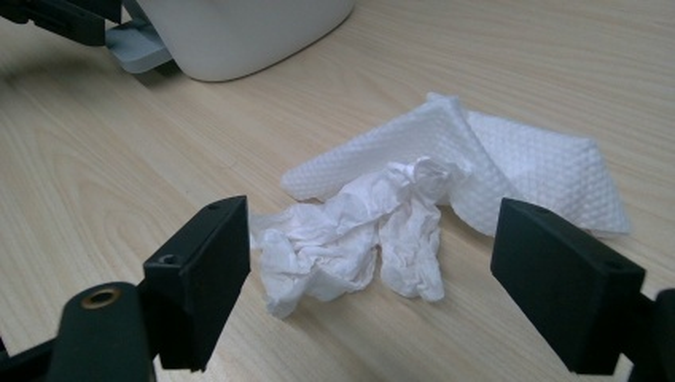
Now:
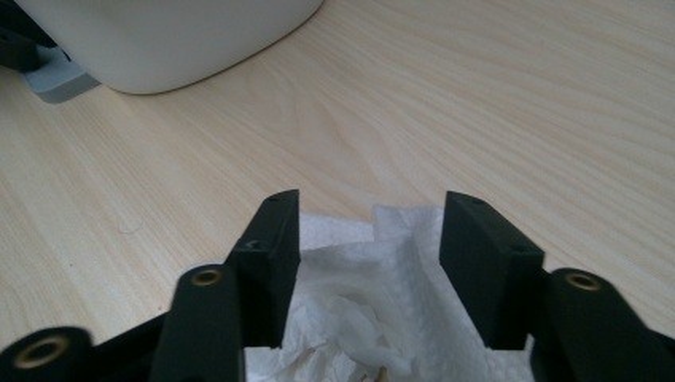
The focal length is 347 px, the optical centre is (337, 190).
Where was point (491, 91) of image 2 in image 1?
[493, 54]
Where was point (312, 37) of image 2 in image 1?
[347, 33]
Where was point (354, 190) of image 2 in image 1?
hidden
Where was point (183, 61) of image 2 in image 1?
[256, 49]
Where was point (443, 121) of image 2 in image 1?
[460, 76]
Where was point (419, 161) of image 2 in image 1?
hidden
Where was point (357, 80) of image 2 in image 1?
[388, 57]
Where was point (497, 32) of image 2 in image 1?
[492, 16]
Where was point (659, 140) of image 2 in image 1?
[630, 71]
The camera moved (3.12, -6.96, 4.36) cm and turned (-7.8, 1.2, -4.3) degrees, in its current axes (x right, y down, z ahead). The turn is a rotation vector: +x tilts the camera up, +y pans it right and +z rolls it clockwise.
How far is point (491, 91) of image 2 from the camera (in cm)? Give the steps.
Match in image 1: (493, 54)
Lens distortion: small
Without the rotation = (493, 54) rotated by (7.8, -1.2, 4.3) degrees = (506, 11)
Shift in y = 11 - 91 = -80 px
Pixels from centre = 11 - 190 = -179 px
Depth = (focal length × move down - pixels from centre × move ahead) / shift = (347 × (-6.96) - (-179) × 4.36) / (-80) = (-2415.12 - (-780.44)) / (-80) = -1634.68 / (-80) = 20.4 cm
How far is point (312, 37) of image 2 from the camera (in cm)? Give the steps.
Match in image 1: (347, 33)
Lens distortion: small
Without the rotation = (347, 33) rotated by (7.8, -1.2, 4.3) degrees = (355, -27)
Shift in y = -27 - 37 = -64 px
Pixels from centre = -27 - 190 = -217 px
Depth = (focal length × move down - pixels from centre × move ahead) / shift = (347 × (-6.96) - (-217) × 4.36) / (-64) = (-2415.12 - (-946.12)) / (-64) = -1469 / (-64) = 23.0 cm
